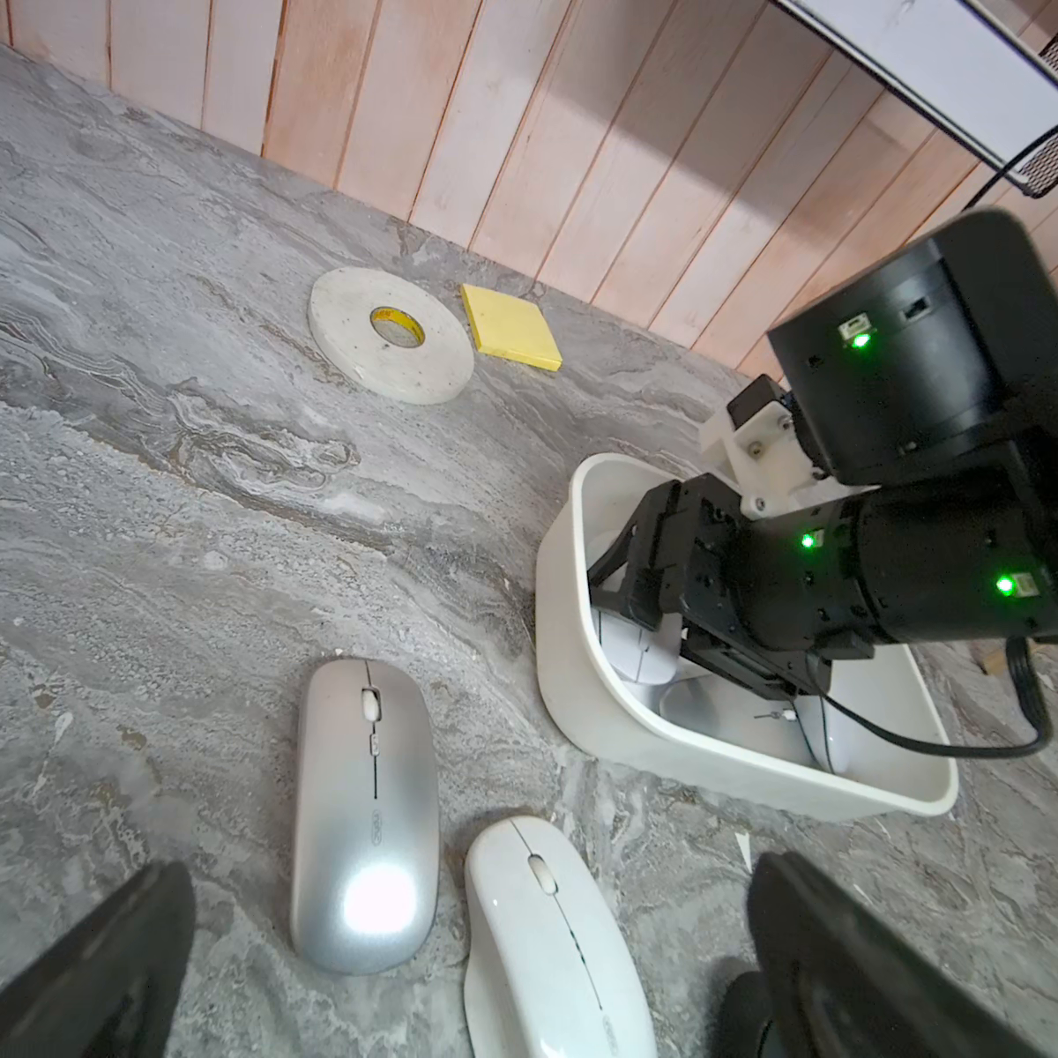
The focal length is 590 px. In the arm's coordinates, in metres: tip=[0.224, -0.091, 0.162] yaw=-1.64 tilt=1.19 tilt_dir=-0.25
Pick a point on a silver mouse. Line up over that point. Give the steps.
Silver mouse: pixel (364, 805)
Spot straight below the gripper: (292, 974)
Gap right in the image ≈ 0.013 m
Gap up in the image ≈ 0.047 m
Image right, in the arm's axes = (cos(yaw), sin(yaw)) = (cos(-1.64), sin(-1.64)) = (-0.069, -0.998)
Image up, in the arm's axes = (-sin(yaw), cos(yaw)) = (0.998, -0.069)
Move = gap right × image right + gap up × image up = 0.013 × (-0.069, -0.998) + 0.047 × (0.998, -0.069) = (0.046, -0.016) m
Goal = tip + move = (0.224, -0.091) + (0.046, -0.016) = (0.270, -0.107) m
Length of the move = √(0.046² + (-0.016)²) = 0.049 m
Already lined up (within 0.02 m)? 0.049 ≥ 0.02, so no
